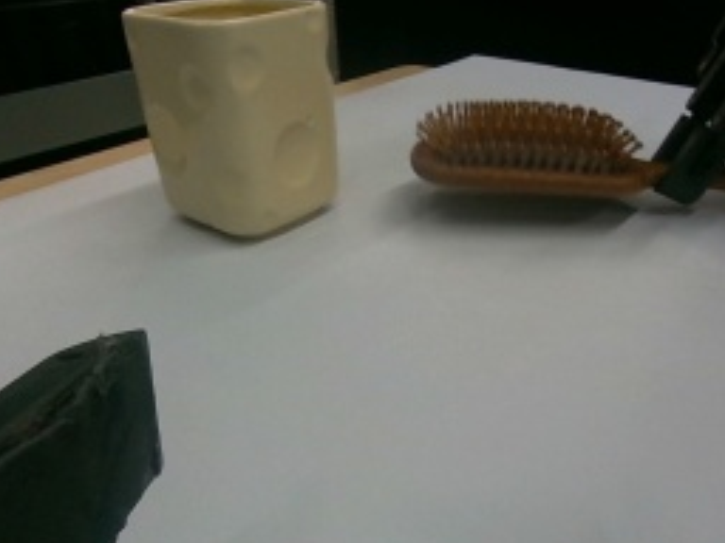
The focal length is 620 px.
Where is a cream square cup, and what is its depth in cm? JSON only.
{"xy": [227, 52], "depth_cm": 27.6}
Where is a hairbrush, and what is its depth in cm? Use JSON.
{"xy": [508, 145], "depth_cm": 33.6}
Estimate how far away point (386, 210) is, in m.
0.369
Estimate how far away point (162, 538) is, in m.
0.180
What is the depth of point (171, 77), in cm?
29.4
